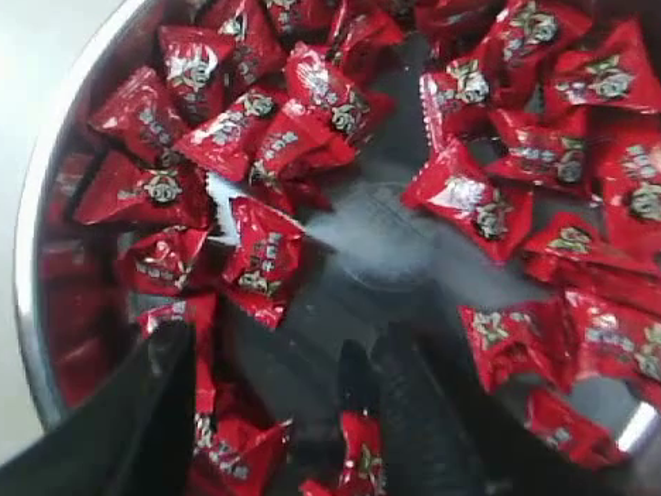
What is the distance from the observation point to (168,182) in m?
0.239

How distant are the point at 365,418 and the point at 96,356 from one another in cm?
8.9

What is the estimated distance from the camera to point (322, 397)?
0.764ft

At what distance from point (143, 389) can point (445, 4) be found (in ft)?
0.581

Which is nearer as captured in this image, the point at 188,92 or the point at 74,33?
the point at 188,92

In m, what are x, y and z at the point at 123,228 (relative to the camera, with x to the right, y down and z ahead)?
(-0.073, -0.007, 0.244)

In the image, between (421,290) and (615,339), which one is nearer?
(615,339)

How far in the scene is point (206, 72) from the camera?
23.7 centimetres

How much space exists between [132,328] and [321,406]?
0.230ft

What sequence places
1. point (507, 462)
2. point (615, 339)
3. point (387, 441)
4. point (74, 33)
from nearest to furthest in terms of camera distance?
point (507, 462) < point (387, 441) < point (615, 339) < point (74, 33)

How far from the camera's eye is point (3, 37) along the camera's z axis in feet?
0.926

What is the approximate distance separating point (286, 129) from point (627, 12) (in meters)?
0.114

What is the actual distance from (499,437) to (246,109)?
0.175 metres

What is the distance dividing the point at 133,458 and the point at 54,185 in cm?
16.9

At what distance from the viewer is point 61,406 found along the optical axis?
212mm

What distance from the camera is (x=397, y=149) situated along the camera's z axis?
24.3cm

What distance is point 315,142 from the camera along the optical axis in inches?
9.21

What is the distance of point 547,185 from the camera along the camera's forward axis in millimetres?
222

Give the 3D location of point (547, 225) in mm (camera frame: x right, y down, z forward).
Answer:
(69, -8, 227)

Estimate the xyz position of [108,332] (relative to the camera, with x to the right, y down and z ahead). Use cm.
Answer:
(-7.5, 2.9, 23.7)

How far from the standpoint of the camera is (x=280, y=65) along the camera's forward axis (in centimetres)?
24.6

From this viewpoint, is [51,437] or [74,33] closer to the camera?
[51,437]

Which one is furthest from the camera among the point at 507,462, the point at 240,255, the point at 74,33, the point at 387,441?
the point at 74,33
